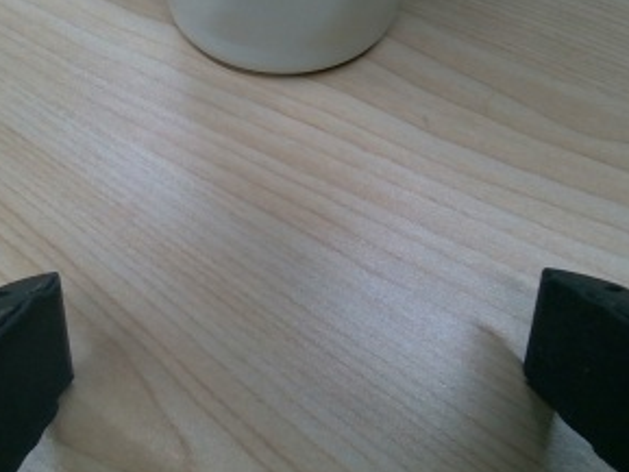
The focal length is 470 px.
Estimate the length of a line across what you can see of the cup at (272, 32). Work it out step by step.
Actual span ≈ 5.8 cm
Endpoints: (183, 32), (384, 32)
Apparent span = 384 − 183 = 201 px
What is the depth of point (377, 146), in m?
0.12
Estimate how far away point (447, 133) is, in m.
0.13
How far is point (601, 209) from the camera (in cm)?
11.5
